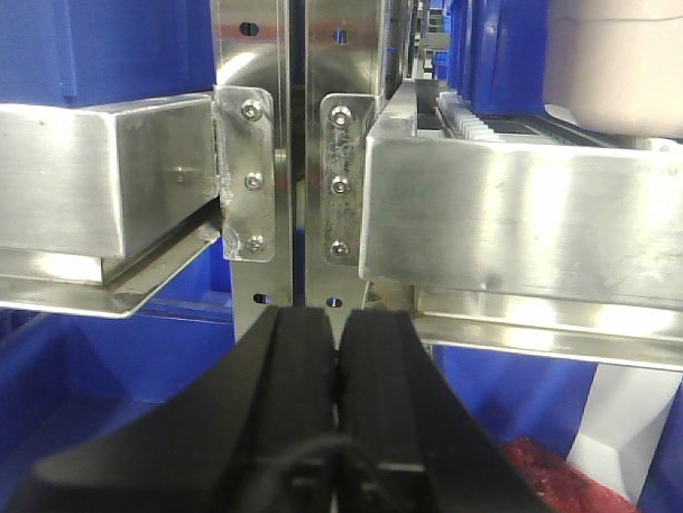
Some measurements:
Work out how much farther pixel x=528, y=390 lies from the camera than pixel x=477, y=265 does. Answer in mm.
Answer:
654 mm
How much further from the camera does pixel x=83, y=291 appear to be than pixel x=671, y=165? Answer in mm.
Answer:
67 mm
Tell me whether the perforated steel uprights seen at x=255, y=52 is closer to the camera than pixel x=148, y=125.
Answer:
no
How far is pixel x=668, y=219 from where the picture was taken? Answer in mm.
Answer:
234 mm
